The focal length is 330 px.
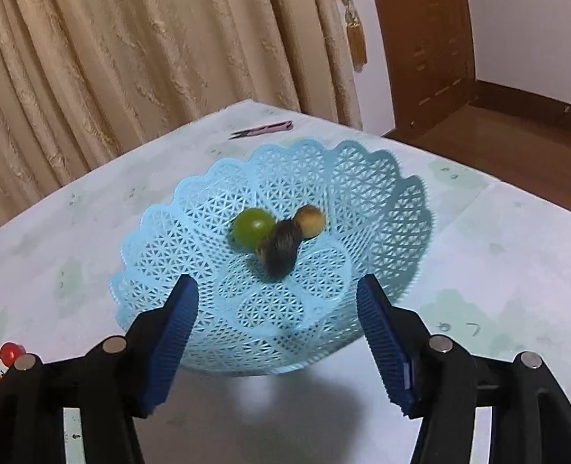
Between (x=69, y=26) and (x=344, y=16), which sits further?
(x=344, y=16)

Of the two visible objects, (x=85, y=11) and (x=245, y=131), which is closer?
(x=245, y=131)

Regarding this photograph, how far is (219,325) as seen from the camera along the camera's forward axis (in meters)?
0.213

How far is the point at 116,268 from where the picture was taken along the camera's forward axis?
0.299 m

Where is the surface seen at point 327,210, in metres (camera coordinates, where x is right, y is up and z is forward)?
(0.035, 0.018, 0.268)

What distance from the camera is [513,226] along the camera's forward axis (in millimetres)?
210

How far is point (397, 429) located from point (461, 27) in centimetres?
239.7

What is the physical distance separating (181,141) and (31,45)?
0.579 m

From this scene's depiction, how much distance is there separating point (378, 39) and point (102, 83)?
1.232 m

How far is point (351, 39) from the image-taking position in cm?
119.0

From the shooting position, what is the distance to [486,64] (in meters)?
1.817

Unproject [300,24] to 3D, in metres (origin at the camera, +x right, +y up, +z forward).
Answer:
(0.053, 0.674, 0.906)

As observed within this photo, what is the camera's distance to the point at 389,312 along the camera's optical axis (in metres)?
0.095

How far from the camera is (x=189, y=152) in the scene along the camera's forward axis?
1.553 ft

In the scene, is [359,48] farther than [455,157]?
No

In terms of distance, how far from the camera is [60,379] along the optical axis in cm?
6.4

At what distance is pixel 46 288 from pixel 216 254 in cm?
22.9
